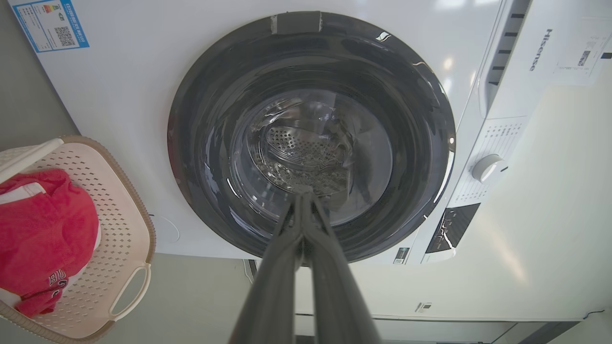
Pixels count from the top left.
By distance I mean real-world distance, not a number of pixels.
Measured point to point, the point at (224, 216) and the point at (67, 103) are 41.2 centimeters apart.
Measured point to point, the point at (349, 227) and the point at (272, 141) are 26.1 centimeters apart.
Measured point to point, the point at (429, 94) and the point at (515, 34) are 18.2 centimeters apart.
